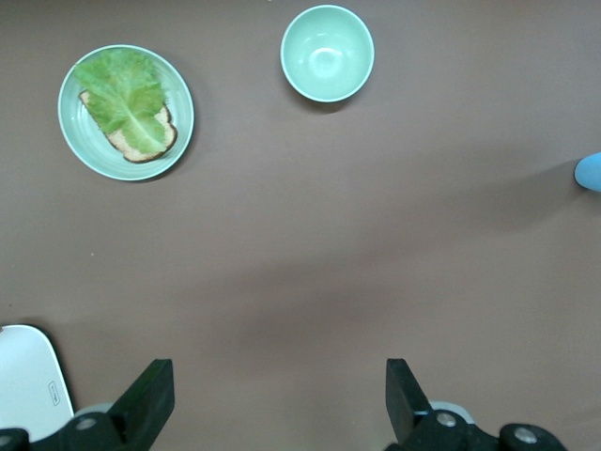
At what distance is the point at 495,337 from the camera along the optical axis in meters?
0.652

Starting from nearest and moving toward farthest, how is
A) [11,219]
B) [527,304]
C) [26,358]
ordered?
[26,358], [11,219], [527,304]

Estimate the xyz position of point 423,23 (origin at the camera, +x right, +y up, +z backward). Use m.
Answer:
(0.191, 0.329, -0.577)

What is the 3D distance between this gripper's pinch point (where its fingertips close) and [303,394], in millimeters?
534

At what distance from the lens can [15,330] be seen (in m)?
0.577

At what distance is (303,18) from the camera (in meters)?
0.525

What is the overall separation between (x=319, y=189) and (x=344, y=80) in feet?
0.569

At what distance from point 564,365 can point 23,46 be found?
105.8 cm

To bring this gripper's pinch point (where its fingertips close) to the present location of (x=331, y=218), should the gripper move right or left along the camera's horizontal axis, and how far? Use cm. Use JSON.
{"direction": "right", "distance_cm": 5.8}

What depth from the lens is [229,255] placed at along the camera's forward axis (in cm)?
60.7

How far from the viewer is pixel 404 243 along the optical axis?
62.1 cm

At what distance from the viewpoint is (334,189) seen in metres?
0.603

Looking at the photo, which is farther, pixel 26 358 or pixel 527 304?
pixel 527 304

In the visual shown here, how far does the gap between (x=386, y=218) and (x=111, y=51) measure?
0.495 meters

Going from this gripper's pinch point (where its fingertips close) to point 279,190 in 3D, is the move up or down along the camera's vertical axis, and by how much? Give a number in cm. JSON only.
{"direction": "up", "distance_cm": 12.7}

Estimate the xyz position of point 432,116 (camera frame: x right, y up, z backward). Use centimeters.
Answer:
(21.2, 18.7, -59.6)

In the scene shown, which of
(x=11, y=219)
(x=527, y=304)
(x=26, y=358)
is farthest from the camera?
(x=527, y=304)

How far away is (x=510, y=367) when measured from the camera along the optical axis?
661 millimetres

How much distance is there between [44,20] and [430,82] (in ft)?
1.987

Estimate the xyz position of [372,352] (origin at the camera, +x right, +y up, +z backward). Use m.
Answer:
(0.122, -0.218, -0.643)

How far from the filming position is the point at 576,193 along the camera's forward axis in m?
0.626

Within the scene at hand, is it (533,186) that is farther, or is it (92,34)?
(533,186)

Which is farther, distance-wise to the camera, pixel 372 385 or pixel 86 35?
pixel 372 385

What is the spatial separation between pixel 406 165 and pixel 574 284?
378 mm

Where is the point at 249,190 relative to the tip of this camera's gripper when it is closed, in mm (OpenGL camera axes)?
(-78, 127, -432)

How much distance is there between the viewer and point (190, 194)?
59.2 centimetres

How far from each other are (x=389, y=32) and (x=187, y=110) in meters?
0.342
